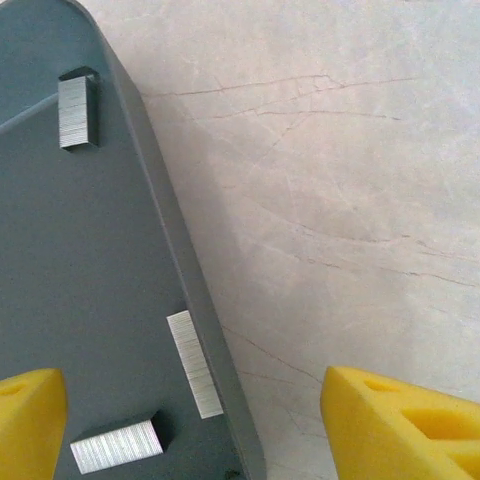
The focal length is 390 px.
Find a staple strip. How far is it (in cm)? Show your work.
Position in the image: (195, 363)
Endpoints: (177, 313), (212, 416)
Size in the image = √((212 − 177)² + (416 − 313)²) = 109 px
Real size ≈ 3.7 cm
Depth = focal length × real size / size in the image = 390 × 3.7 / 109 = 13.2 cm
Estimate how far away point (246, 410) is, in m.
0.130
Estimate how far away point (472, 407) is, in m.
0.069
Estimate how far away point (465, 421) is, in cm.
6.7
